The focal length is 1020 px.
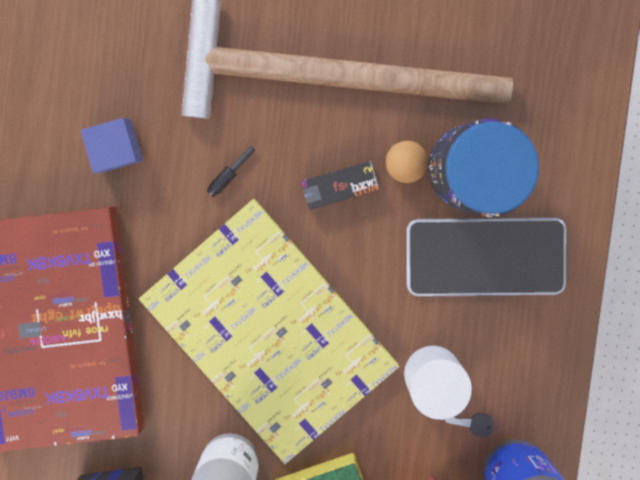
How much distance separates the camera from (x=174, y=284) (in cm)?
98.2

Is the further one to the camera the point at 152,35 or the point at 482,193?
the point at 152,35

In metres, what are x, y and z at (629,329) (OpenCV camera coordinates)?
(0.516, 0.149, 1.704)

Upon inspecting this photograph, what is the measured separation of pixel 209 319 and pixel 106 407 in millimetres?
128

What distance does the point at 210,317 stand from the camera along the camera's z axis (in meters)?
0.984

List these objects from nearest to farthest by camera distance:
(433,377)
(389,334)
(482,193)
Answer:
1. (482,193)
2. (433,377)
3. (389,334)

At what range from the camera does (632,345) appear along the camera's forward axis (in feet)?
5.598

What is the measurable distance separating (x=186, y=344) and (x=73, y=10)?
1.109 ft

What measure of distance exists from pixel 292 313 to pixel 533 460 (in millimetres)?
262

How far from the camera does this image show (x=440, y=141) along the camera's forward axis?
3.099ft

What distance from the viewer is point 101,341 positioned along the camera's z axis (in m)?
0.967

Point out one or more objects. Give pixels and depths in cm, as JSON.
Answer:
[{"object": "box", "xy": [339, 185], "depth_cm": 96.9}, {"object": "plug", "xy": [228, 174], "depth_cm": 97.7}]

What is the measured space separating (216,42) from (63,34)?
149mm

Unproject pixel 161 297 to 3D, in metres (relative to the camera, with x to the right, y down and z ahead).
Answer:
(-0.152, 0.055, 0.982)

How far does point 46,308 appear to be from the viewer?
0.965 meters

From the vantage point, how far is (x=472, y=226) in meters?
0.985

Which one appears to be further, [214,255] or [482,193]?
[214,255]

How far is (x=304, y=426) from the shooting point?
39.02 inches
